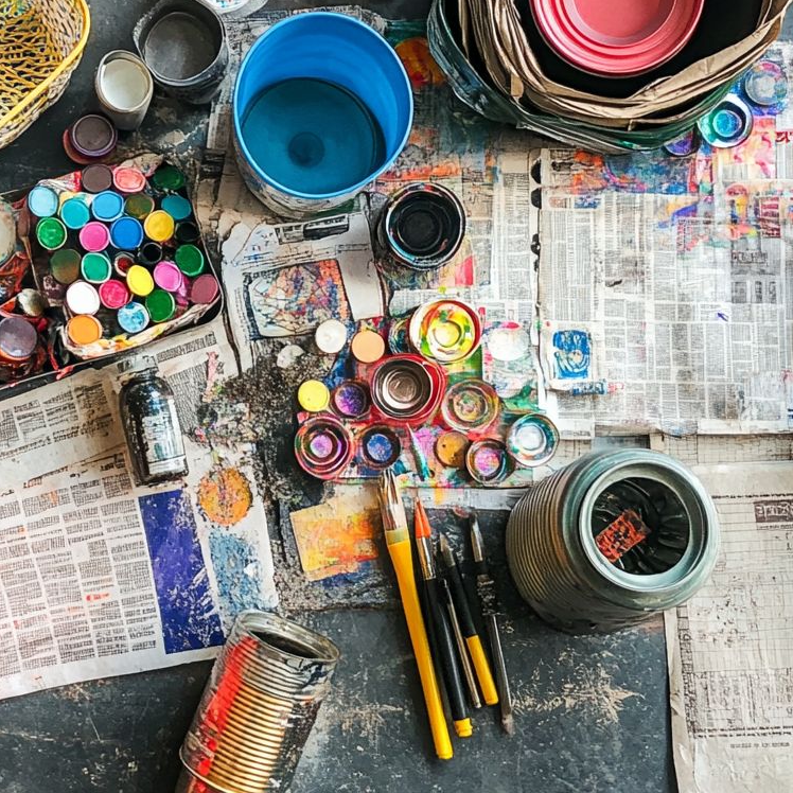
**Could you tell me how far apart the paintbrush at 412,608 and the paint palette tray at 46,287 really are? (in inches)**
about 13 in

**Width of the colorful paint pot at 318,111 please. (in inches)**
about 5 in

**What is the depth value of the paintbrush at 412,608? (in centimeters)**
about 85 cm

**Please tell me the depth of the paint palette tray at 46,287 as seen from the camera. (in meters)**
about 0.86 m

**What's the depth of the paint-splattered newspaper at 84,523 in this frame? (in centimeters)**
about 87 cm

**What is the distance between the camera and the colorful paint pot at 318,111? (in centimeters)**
about 91 cm

